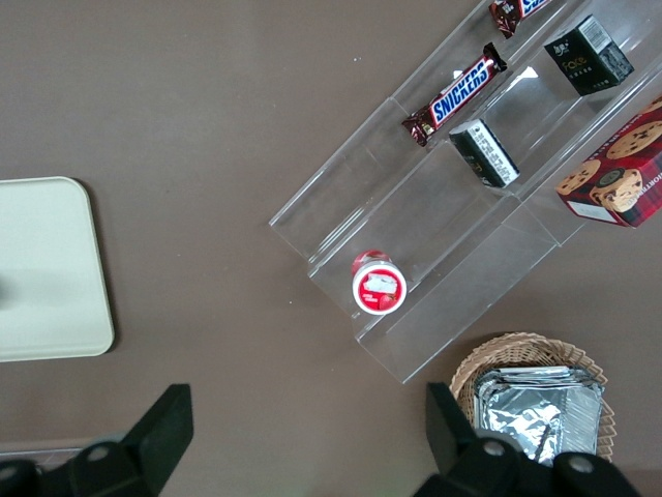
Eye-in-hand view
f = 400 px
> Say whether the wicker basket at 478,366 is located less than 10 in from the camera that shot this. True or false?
false
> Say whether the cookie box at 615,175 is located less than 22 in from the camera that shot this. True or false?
true
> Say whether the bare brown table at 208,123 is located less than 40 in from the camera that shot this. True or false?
true
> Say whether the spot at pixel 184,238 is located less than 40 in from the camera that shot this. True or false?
true
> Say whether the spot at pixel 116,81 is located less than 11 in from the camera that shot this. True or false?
false
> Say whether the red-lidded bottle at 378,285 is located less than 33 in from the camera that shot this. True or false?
true
